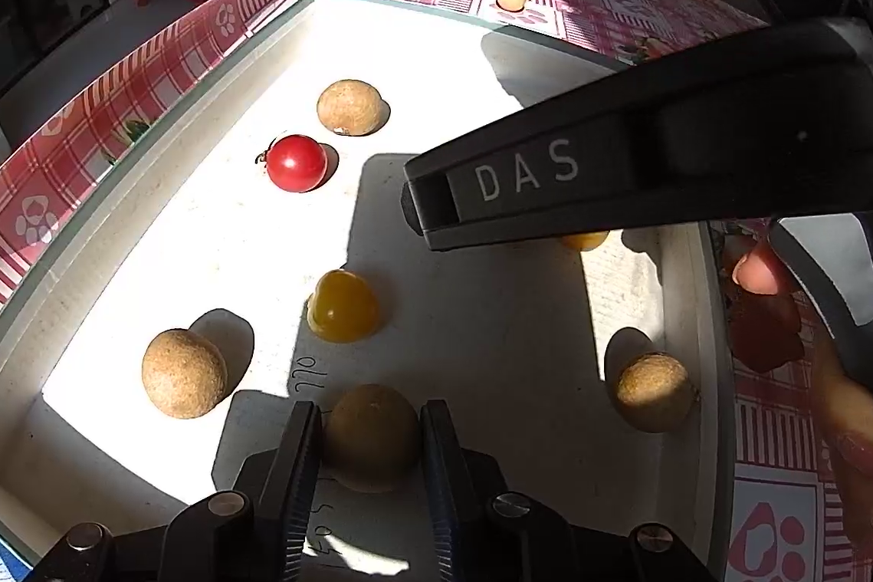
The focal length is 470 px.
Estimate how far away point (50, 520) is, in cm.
10.5
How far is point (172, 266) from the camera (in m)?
0.158
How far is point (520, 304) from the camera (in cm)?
15.6
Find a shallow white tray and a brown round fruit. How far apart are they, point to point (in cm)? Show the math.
Shallow white tray: pixel (114, 222), depth ~ 14.8 cm
Brown round fruit: pixel (372, 437), depth ~ 10.6 cm
Offset across the image ~ 10.8 cm
Depth offset = 14.8 - 10.6 = 4.2 cm
Distance = sqrt(offset across the image**2 + depth offset**2) = sqrt(10.8**2 + 4.2**2) = 11.6 cm
